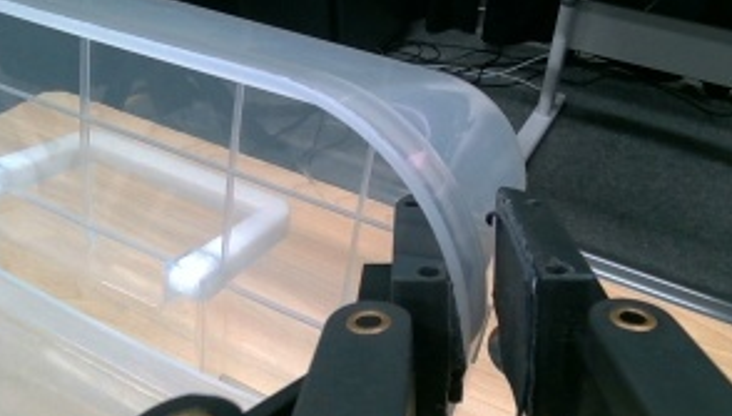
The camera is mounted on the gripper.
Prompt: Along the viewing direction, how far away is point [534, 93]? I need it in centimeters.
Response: 177 centimeters

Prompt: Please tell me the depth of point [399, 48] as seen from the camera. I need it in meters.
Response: 2.00 meters

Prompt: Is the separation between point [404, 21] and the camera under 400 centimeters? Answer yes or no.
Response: yes

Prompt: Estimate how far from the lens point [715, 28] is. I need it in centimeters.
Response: 131 centimeters

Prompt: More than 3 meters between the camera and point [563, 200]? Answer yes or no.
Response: no

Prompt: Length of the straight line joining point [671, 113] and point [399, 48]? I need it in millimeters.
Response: 977 millimeters

